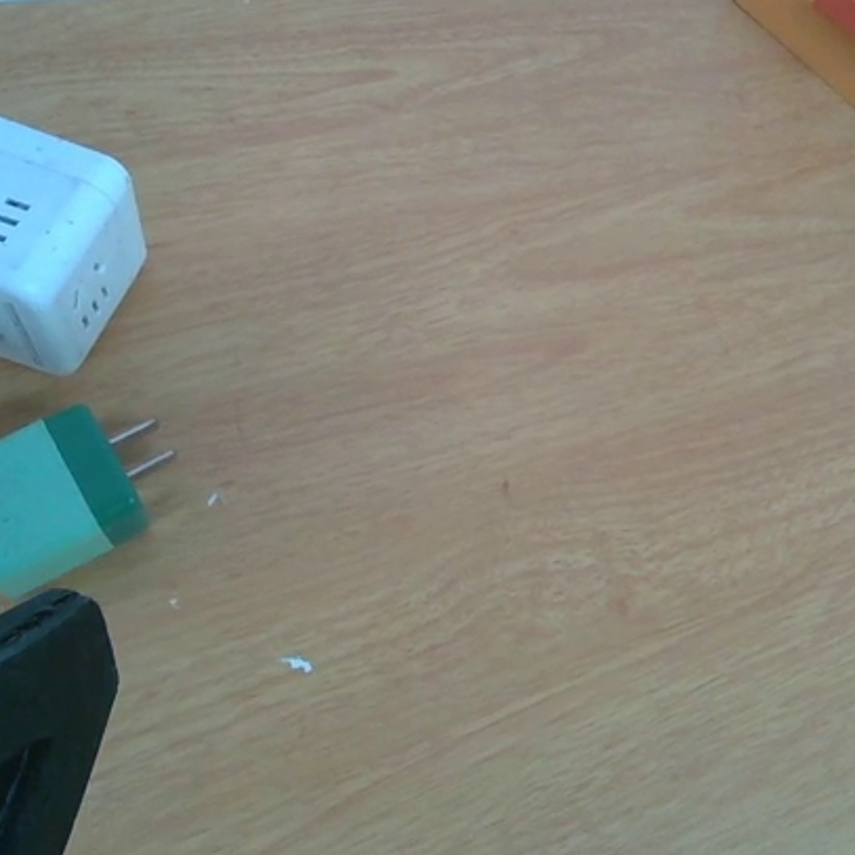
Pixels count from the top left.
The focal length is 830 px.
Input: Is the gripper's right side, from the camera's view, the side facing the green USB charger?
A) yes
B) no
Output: B
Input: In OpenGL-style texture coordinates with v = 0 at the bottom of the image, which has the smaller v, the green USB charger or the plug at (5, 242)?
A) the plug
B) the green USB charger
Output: B
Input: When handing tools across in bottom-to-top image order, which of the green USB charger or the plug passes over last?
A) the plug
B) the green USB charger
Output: A
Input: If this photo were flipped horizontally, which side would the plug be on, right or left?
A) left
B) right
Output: B
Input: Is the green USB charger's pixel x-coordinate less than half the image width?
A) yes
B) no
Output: A
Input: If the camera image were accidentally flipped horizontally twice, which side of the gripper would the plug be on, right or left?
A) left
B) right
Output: A
